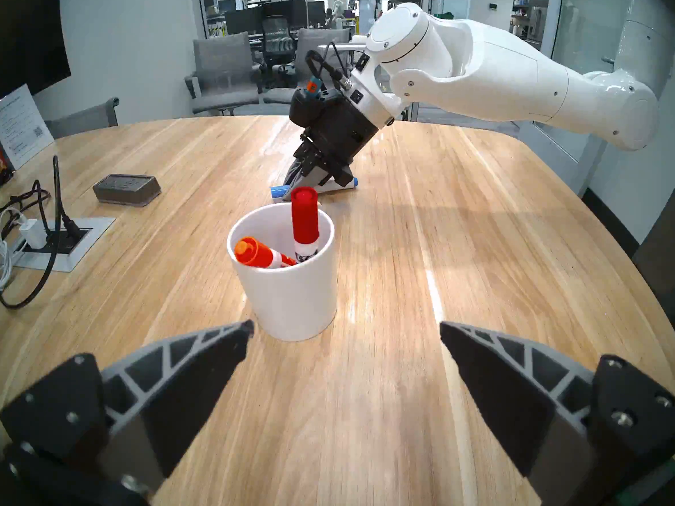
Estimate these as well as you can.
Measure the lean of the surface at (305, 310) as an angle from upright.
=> 0 deg
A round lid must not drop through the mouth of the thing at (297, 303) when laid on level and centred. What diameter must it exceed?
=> 7 centimetres
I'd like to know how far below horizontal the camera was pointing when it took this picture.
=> 43 deg
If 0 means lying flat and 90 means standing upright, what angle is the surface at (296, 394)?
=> 0 deg
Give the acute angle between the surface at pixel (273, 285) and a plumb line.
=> 1 deg
